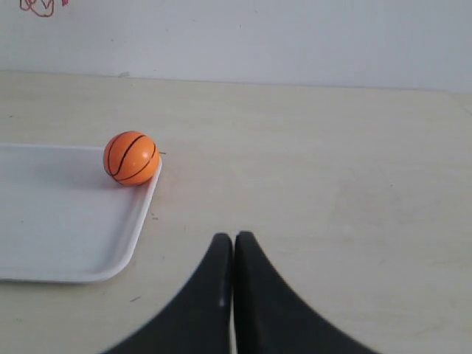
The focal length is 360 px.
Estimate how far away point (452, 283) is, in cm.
32.6
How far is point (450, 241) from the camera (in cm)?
36.8
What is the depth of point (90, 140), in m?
0.499
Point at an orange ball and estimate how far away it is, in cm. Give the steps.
Position in the image: (131, 158)
Edge pixels: (106, 146), (156, 170)
Size in pixels = sqrt((156 - 106)^2 + (170 - 146)^2) = 55 px
True size ≈ 5.8 cm
Distance = focal length * true size / size in pixels = 360 * 5.8 / 55 = 38.0 cm
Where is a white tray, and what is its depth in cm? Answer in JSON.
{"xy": [66, 273], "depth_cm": 32.0}
